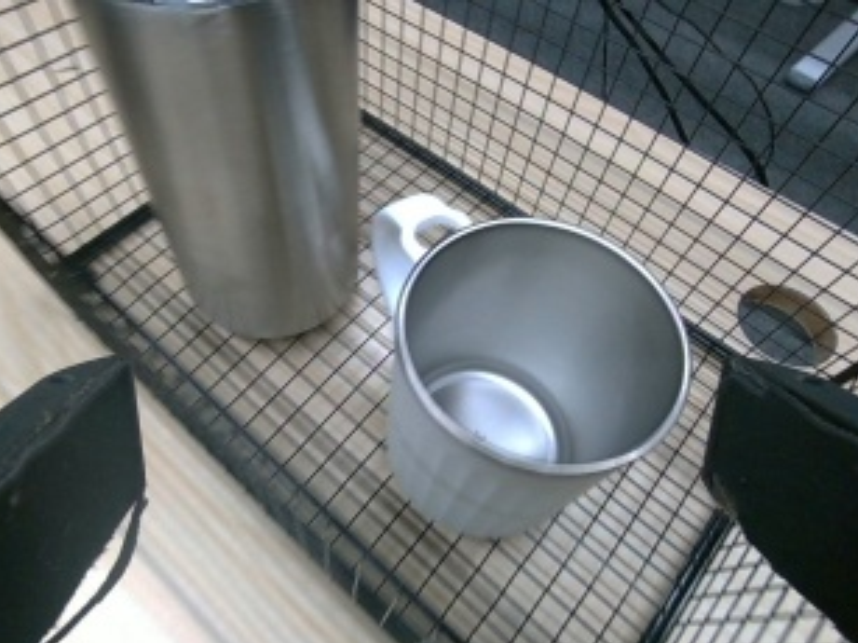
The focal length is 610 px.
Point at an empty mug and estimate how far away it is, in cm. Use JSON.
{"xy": [532, 378], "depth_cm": 25.5}
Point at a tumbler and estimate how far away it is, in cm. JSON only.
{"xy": [238, 155], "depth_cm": 19.2}
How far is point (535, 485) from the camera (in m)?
0.16
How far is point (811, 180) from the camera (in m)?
1.22
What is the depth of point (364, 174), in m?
0.36
